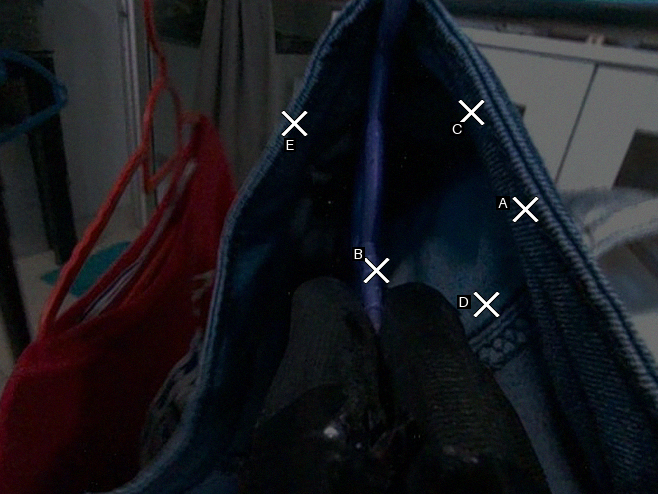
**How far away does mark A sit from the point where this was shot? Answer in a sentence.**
The depth at mark A is 0.076 meters.

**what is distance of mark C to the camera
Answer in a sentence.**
The distance between the camera and mark C comes out to 0.082 meters.

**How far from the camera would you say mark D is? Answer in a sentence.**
The camera is separated from mark D by 0.101 meters.

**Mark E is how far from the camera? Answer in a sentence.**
Mark E appears at a camera distance of 0.097 meters.

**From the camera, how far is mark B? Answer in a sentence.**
From where the picture was taken, mark B is about 0.099 meters away.

